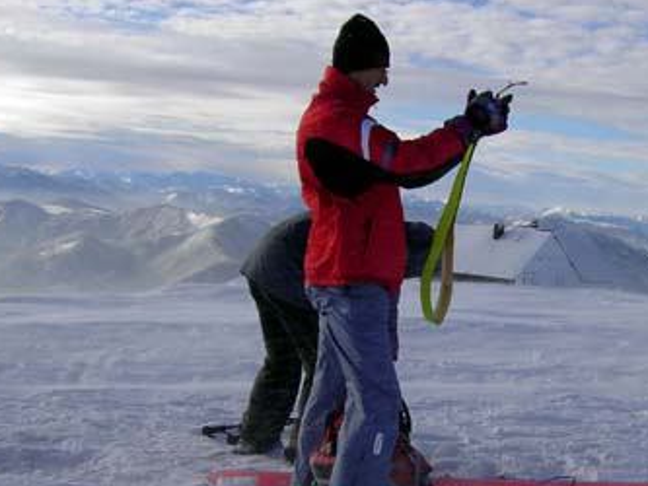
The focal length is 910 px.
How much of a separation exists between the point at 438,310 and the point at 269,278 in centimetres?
131

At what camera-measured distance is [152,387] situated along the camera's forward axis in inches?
311

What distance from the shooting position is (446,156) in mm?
3741

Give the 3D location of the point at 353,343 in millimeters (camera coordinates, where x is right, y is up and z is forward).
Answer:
(128, -434, 3908)

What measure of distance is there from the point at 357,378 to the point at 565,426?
2950mm

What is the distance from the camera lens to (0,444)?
5.60 meters

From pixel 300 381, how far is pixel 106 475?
1433 mm

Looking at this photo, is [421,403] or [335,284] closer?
[335,284]

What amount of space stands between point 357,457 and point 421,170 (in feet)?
4.23

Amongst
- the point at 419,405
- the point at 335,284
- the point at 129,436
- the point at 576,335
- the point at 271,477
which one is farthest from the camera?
the point at 576,335

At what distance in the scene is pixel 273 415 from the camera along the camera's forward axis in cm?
571

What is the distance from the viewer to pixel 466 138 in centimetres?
382

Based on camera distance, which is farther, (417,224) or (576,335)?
(576,335)

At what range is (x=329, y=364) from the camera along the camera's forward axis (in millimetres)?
4482

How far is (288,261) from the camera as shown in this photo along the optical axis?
5.38 m

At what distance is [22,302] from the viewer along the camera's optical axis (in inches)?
560

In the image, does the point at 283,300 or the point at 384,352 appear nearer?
the point at 384,352

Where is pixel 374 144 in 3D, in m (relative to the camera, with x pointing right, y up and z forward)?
(0.21, 0.40, 3.70)

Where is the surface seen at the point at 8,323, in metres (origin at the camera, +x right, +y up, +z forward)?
(-3.91, -1.01, 11.46)

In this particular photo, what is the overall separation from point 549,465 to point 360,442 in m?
2.02

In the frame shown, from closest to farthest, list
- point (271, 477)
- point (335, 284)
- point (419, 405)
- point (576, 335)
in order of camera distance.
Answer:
1. point (335, 284)
2. point (271, 477)
3. point (419, 405)
4. point (576, 335)

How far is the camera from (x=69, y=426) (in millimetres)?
6155

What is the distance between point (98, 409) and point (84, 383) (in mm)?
1510
